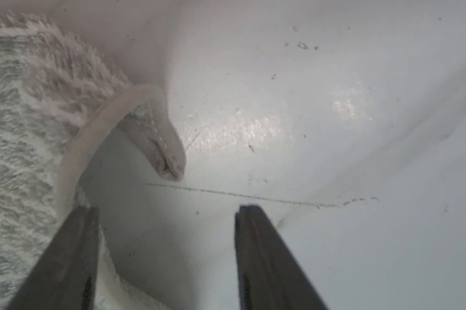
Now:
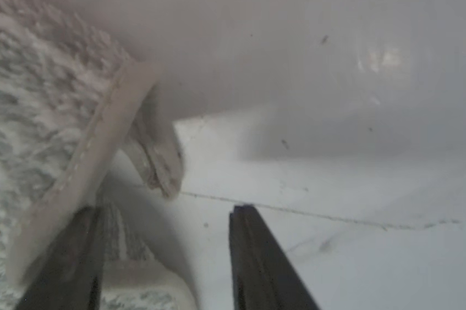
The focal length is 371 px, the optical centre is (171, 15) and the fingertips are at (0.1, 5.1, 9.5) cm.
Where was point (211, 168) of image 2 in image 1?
[202, 168]
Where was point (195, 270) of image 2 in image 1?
[188, 250]
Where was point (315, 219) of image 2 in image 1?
[273, 203]
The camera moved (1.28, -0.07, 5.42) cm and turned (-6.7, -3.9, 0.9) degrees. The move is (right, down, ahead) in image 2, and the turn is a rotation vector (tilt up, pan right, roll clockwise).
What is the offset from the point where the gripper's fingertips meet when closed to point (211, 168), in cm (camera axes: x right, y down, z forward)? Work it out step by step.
Match in image 1: (202, 168)
Lens distortion: small
With the camera's turn undone = (202, 168) rotated by (6.7, 3.9, -0.9) degrees = (228, 120)
Shift in y = 120 - 168 = -48 px
Pixels from centre = 120 - 15 = 105 px
Depth = (focal length × move down - pixels from centre × move ahead) / shift = (371 × (-0.07) - 105 × 5.42) / (-48) = (-25.97 - 569.1) / (-48) = -595.07 / (-48) = 12.4 cm
Right of the camera ≈ 1.4 cm
Down from the camera ≈ 4.8 cm
Offset = (right, down, depth) - fingertips = (1.4, 4.8, 12.4) - (0.1, 5.1, 9.5) = (1.3, -0.3, 2.9) cm
Between the fingers? no
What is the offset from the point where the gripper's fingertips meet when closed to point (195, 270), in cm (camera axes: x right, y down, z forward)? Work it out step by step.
Match in image 1: (188, 250)
Lens distortion: small
With the camera's turn undone = (188, 250) rotated by (6.7, 3.9, -0.9) degrees = (215, 194)
Shift in y = 194 - 270 = -76 px
Pixels from centre = 194 - 15 = 179 px
Depth = (focal length × move down - pixels from centre × move ahead) / shift = (371 × (-0.07) - 179 × 5.42) / (-76) = (-25.97 - 970.18) / (-76) = -996.15 / (-76) = 13.1 cm
Right of the camera ≈ 0.9 cm
Down from the camera ≈ 8.4 cm
Offset = (right, down, depth) - fingertips = (0.9, 8.4, 13.1) - (0.1, 5.1, 9.5) = (0.8, 3.3, 3.6) cm
Between the fingers? no
